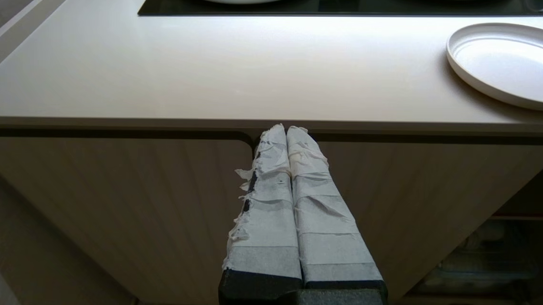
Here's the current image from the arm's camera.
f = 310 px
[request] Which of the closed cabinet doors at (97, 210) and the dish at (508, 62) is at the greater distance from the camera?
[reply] the closed cabinet doors
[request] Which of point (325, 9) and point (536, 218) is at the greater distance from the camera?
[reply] point (536, 218)
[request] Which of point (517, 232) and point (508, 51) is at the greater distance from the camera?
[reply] point (517, 232)
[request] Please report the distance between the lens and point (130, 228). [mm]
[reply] approximately 619mm
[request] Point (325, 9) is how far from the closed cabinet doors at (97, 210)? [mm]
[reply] approximately 573mm
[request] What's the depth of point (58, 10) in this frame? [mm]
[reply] approximately 579mm
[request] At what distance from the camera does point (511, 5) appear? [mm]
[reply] approximately 611mm
